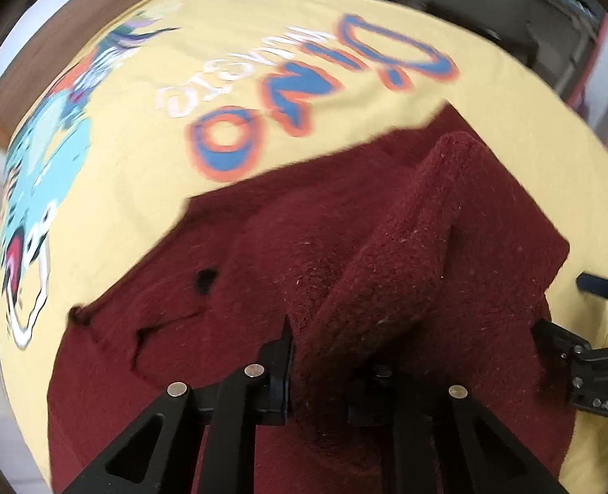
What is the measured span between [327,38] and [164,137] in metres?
0.326

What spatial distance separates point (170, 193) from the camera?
260 millimetres

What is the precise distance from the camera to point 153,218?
0.253m

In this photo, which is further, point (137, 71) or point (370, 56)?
point (137, 71)

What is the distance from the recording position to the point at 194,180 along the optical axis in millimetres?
259

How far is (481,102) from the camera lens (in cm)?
24.8

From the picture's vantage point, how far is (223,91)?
0.315m

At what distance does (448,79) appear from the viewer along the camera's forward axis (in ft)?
0.879

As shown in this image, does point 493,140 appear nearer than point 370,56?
Yes

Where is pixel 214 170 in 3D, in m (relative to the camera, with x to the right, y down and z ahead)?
(-0.098, -0.083, 0.259)

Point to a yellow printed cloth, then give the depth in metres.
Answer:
(149, 163), 0.289 metres

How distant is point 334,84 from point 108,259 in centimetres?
36.0

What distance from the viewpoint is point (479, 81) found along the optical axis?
0.868 feet

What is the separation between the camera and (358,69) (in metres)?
0.291

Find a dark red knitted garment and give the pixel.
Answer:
(273, 266)

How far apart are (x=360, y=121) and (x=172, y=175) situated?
22.5 cm

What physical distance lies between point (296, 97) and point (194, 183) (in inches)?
6.37

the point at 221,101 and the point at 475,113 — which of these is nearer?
the point at 475,113

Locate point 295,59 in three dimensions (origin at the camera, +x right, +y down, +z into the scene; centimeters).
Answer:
(-1.7, -29.4, 32.2)
